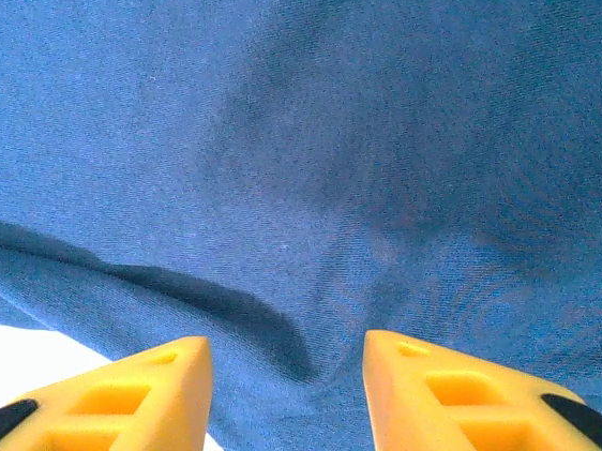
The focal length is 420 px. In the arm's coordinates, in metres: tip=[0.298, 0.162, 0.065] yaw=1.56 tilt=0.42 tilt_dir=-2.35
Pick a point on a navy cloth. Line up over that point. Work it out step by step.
Navy cloth: pixel (276, 148)
Spot straight below the gripper: (329, 281)
Gap right in the picture: about -0.017 m
Gap up in the picture: about 0.044 m
Picture right, in the arm's axes = (cos(yaw), sin(yaw)) = (cos(1.56), sin(1.56)) = (0.011, 1.000)
Picture up, in the arm's axes = (-sin(yaw), cos(yaw)) = (-1.000, 0.011)
Move = gap right * picture right + gap up * picture up = -0.017 * (0.011, 1.000) + 0.044 * (-1.000, 0.011) = (-0.044, -0.017) m
Goal = tip + move = (0.298, 0.162) + (-0.044, -0.017) = (0.254, 0.145) m
Length of the move = sqrt((-0.044)^2 + (-0.017)^2) = 0.047 m
Already lined up (within 0.02 m)? 0.047 >= 0.02, so no
